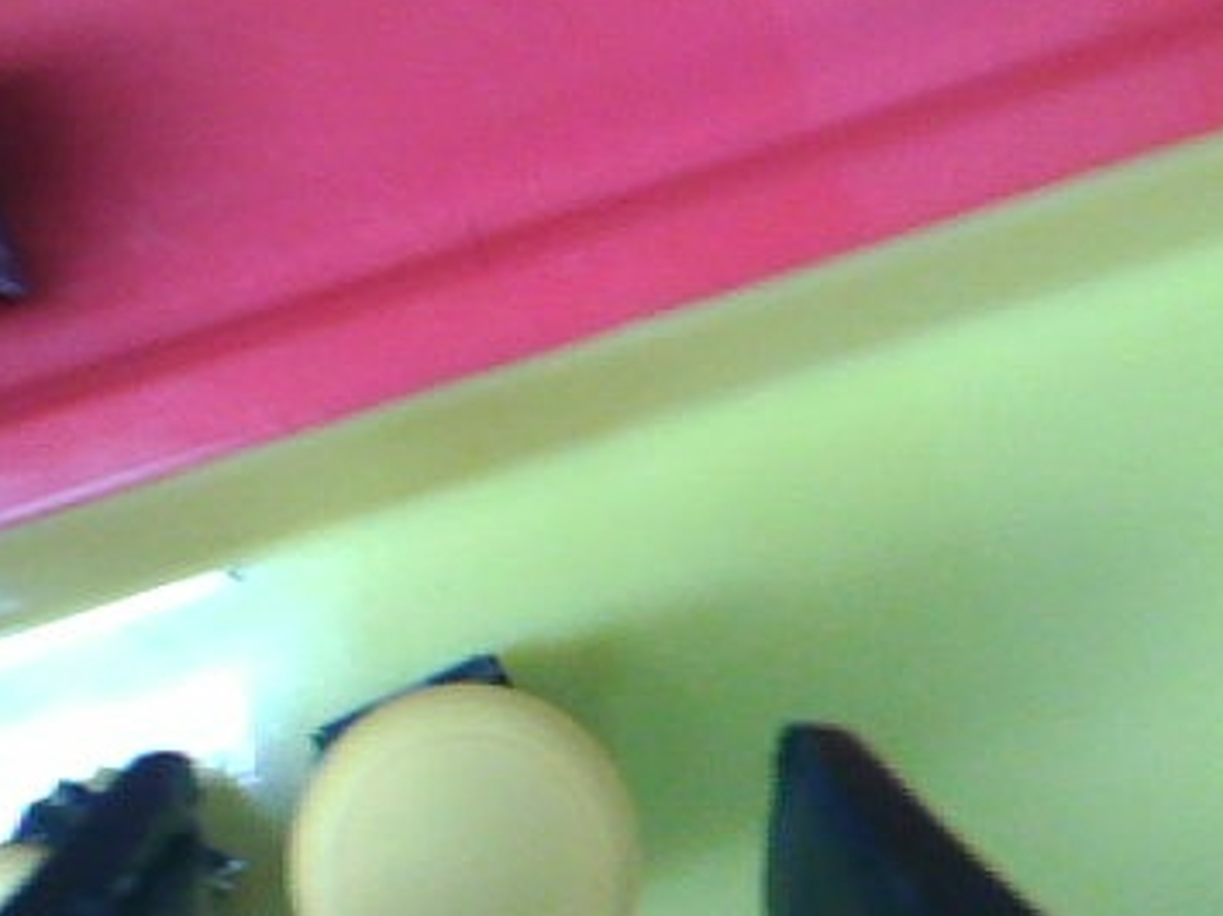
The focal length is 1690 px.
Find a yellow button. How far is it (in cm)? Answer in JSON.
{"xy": [463, 841], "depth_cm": 18.6}
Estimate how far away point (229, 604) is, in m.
0.261
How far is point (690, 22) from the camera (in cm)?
27.5
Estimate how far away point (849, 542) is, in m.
0.267
